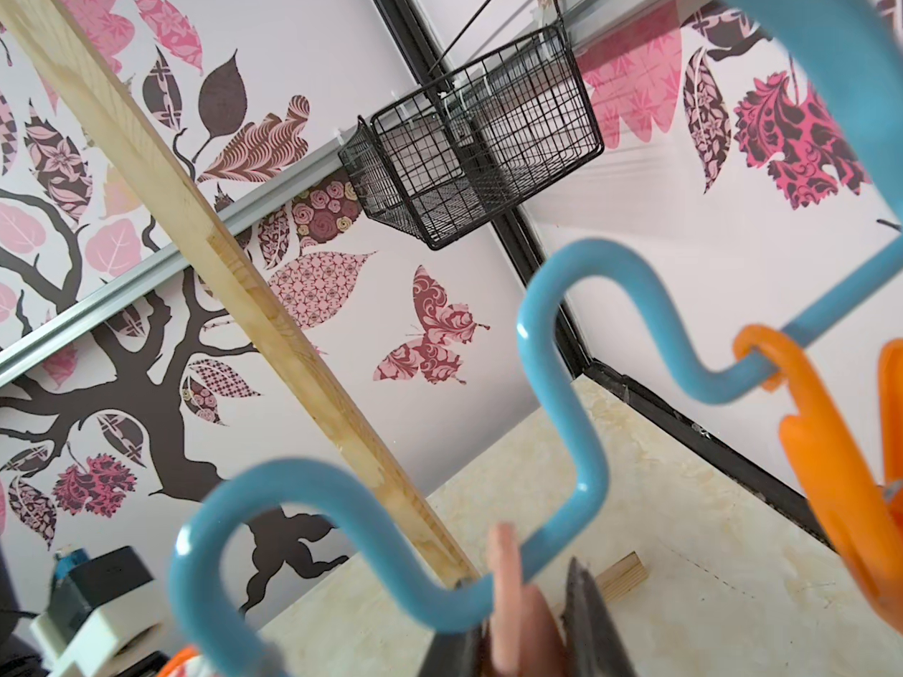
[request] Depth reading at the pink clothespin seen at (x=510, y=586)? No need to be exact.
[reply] 76 mm
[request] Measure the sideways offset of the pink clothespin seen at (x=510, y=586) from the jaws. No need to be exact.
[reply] Left: 2 mm
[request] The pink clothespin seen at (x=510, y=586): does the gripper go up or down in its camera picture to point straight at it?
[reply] Up
